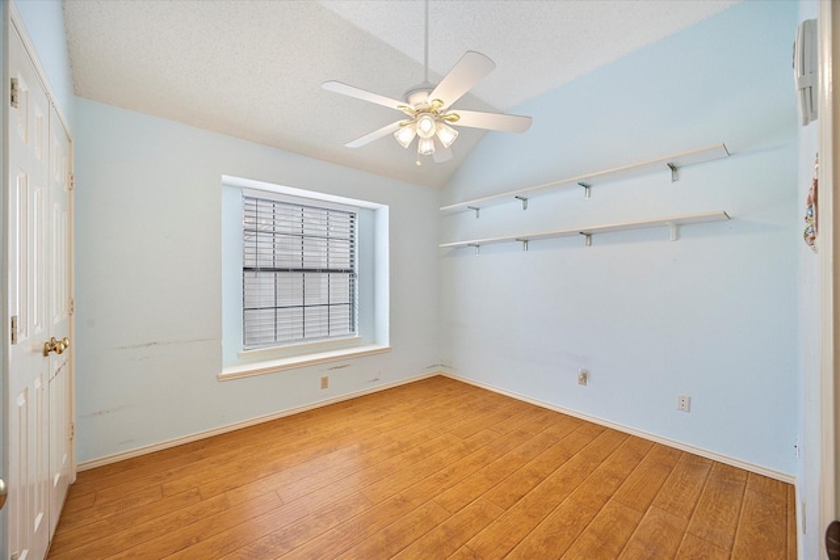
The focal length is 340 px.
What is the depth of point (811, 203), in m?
1.02
